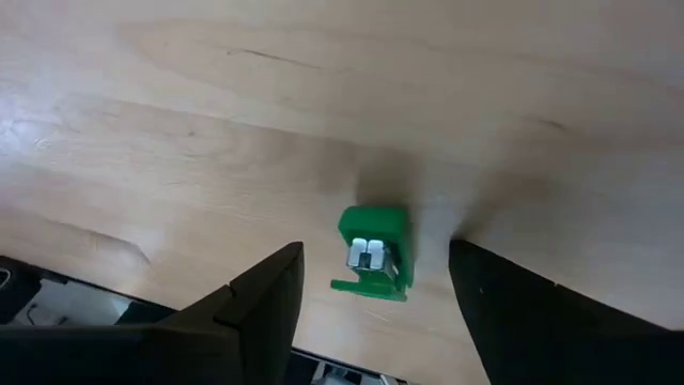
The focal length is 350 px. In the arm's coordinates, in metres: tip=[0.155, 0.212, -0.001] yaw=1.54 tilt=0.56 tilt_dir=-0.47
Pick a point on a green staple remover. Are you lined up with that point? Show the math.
Green staple remover: pixel (373, 251)
Going straight down, the gripper lands at: (377, 254)
Gap right in the picture ≈ -0.001 m
Gap up in the picture ≈ 0.009 m
Picture right, in the arm's axes = (cos(yaw), sin(yaw)) = (cos(1.54), sin(1.54)) = (0.031, 1.000)
Picture up, in the arm's axes = (-sin(yaw), cos(yaw)) = (-1.000, 0.031)
Move = gap right * picture right + gap up * picture up = -0.001 * (0.031, 1.000) + 0.009 * (-1.000, 0.031) = (-0.009, -0.001) m
Target = tip + move = (0.155, 0.212) + (-0.009, -0.001) = (0.146, 0.211) m
Length of the move = sqrt((-0.009)^2 + (-0.001)^2) = 0.009 m
Lined up (within 0.02 m)? 0.009 < 0.02, so yes
